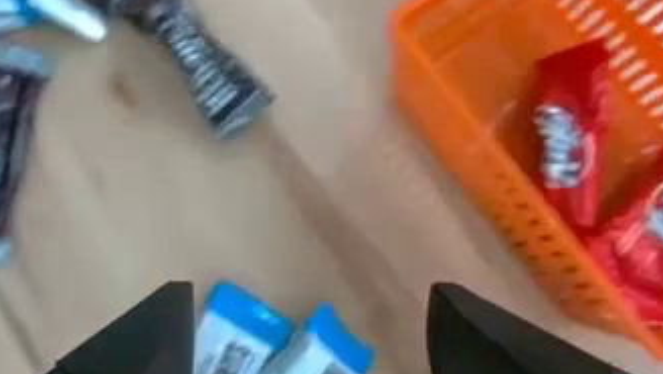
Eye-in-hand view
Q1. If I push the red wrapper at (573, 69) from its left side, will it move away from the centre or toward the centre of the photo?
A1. away from the centre

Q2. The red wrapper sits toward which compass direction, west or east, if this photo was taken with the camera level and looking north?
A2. east

